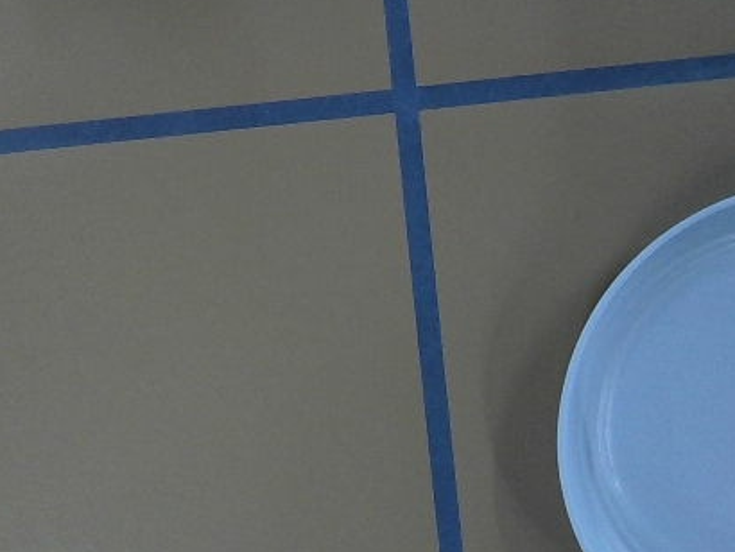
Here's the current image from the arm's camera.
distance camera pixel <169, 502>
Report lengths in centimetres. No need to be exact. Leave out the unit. 36
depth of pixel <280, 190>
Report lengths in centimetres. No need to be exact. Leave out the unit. 35
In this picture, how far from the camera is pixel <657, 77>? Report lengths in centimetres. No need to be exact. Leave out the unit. 35
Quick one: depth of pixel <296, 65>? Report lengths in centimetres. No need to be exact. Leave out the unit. 34
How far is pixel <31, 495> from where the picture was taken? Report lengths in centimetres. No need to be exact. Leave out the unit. 35
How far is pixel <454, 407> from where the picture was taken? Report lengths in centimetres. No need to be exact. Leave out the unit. 36
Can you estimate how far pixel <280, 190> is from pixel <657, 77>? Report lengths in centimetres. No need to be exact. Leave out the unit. 16
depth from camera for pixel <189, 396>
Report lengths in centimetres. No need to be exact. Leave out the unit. 35
